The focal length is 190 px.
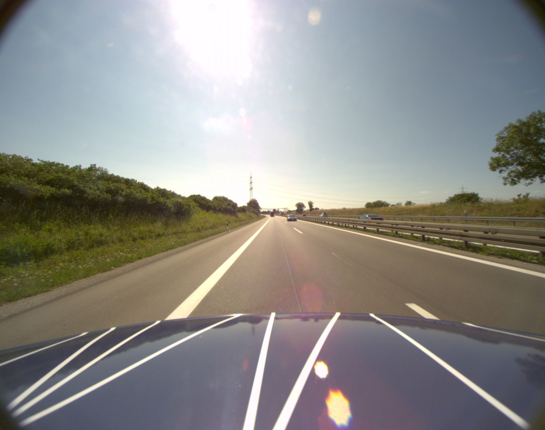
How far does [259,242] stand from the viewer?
11.5 metres

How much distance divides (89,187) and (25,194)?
353cm

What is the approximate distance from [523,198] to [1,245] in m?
41.4

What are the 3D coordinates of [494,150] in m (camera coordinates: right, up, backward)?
(23.14, 6.98, -20.08)

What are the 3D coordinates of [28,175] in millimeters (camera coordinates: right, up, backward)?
(-10893, 1872, -8504)

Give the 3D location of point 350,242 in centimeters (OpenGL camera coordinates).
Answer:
(432, -140, -1072)

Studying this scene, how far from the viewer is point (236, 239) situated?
13.4 meters

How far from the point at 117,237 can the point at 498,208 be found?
116 ft

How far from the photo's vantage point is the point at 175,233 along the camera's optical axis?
1505 centimetres

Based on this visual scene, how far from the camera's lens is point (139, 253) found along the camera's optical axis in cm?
974

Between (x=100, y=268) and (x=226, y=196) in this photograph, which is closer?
(x=100, y=268)

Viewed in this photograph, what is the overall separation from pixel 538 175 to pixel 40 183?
1419 inches

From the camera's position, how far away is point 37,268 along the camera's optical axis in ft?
20.3

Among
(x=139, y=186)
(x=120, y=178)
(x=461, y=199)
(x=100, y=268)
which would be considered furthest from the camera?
(x=461, y=199)

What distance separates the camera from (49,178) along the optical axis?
361 inches

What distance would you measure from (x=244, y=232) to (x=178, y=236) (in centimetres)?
601

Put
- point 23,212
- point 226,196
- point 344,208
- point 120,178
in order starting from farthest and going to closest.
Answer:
point 344,208 → point 226,196 → point 120,178 → point 23,212

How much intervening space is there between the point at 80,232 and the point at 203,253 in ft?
18.7

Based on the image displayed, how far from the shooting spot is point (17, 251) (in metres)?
6.11

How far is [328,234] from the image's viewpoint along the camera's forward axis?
47.7 feet

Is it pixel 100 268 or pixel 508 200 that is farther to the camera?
pixel 508 200

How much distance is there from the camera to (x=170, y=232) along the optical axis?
14617 millimetres

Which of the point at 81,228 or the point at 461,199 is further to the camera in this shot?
the point at 461,199
